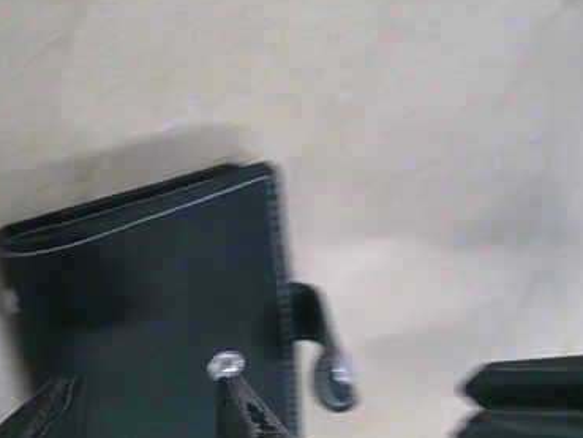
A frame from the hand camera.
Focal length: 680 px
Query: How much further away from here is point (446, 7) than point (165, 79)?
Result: about 0.061m
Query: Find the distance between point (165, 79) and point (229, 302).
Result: about 0.060m
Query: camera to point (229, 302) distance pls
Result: about 0.181m
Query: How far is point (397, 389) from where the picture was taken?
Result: about 0.273m
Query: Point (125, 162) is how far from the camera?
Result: about 0.171m
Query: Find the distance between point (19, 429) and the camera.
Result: about 0.098m
